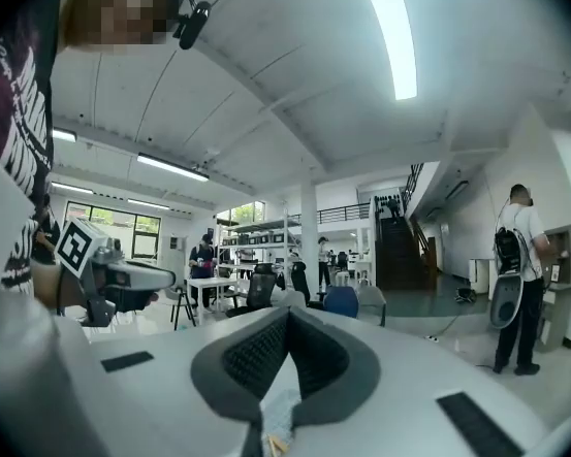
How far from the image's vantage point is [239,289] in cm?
289.8

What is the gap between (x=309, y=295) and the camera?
2.342 metres

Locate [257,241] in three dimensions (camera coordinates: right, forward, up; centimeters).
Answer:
(-53.1, 291.9, -25.4)

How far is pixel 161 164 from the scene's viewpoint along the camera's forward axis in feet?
6.142

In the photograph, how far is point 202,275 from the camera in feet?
9.541

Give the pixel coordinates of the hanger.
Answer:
(274,445)

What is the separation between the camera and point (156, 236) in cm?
479.3

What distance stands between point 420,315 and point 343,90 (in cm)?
308.7

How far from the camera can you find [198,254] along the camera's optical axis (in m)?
2.817

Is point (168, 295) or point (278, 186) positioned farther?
point (278, 186)

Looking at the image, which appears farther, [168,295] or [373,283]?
[373,283]

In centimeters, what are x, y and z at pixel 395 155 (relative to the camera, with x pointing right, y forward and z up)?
(173.8, 201.1, 117.0)

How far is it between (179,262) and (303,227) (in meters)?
4.817

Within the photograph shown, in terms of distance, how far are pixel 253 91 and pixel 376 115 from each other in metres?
1.438

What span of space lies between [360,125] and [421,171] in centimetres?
228.1

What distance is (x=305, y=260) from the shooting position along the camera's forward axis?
8.830 ft

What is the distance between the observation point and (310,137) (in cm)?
202.6

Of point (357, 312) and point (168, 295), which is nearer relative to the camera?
point (357, 312)
